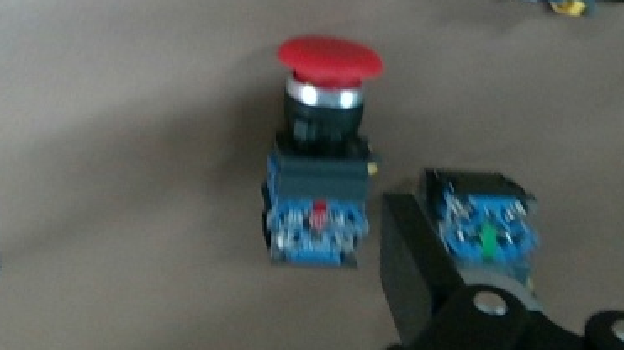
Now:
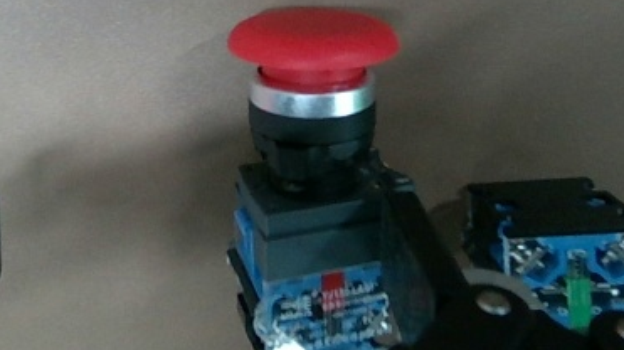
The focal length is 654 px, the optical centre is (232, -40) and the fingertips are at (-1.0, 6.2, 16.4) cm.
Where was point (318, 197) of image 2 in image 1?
[320, 155]
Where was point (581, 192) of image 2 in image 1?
[496, 180]
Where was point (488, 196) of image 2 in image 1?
[438, 175]
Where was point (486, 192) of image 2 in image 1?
[437, 174]
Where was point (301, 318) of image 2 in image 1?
[296, 226]
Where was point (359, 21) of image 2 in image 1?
[362, 50]
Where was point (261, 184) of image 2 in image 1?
[285, 142]
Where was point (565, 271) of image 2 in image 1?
[482, 222]
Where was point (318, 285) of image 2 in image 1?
[310, 207]
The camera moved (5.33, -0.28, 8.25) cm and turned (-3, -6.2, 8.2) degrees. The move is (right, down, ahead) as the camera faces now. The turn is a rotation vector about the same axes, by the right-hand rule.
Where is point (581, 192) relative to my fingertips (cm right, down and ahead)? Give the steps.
Match in image 1: (496, 180)
Lens distortion: small
Without the rotation = (496, 180) rotated by (3, 6.2, -8.2) degrees = (606, 107)
Disparity in y = 107 - 192 = -85 px
Pixels from centre = 107 - (-40) = 147 px
Depth = (focal length * move down - pixels from centre * move ahead) / disparity = (654 * (-0.28) - 147 * 8.25) / (-85) = (-183.12 - 1212.75) / (-85) = -1395.87 / (-85) = 16.4 cm
Right of the camera = (x - centre x) * depth / focal length = (581 - 232) * 16.4 / 654 = 8.8 cm
Down from the camera = (y - centre y) * depth / focal length = (192 - (-40)) * 16.4 / 654 = 5.8 cm
From the fingertips = (right, down, depth) - fingertips = (8.8, 5.8, 16.4) - (-1.0, 6.2, 16.4) = (9.8, -0.4, 0.0) cm
Between the fingers? no
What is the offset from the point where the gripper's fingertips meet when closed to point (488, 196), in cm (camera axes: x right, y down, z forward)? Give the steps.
Match in image 1: (438, 175)
Lens distortion: small
Without the rotation = (438, 175) rotated by (3, 6.2, -8.2) degrees = (542, 109)
Disparity in y = 109 - 196 = -87 px
Pixels from centre = 109 - (-40) = 149 px
Depth = (focal length * move down - pixels from centre * move ahead) / disparity = (654 * (-0.28) - 149 * 8.25) / (-87) = (-183.12 - 1229.25) / (-87) = -1412.37 / (-87) = 16.2 cm
Right of the camera = (x - centre x) * depth / focal length = (488 - 232) * 16.2 / 654 = 6.3 cm
Down from the camera = (y - centre y) * depth / focal length = (196 - (-40)) * 16.2 / 654 = 5.8 cm
From the fingertips = (right, down, depth) - fingertips = (6.3, 5.8, 16.2) - (-1.0, 6.2, 16.4) = (7.3, -0.4, -0.2) cm
Between the fingers? no
